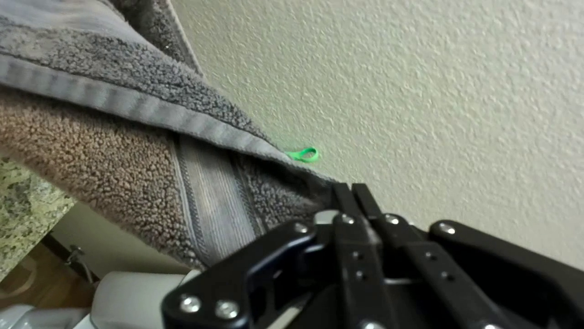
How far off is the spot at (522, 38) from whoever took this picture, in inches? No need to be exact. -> 15 inches
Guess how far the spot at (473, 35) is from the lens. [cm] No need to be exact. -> 38 centimetres
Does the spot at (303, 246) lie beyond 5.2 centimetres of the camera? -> yes
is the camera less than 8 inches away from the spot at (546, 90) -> no
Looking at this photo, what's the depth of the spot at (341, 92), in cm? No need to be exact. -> 47 centimetres
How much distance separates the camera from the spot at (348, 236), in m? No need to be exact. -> 0.11 metres
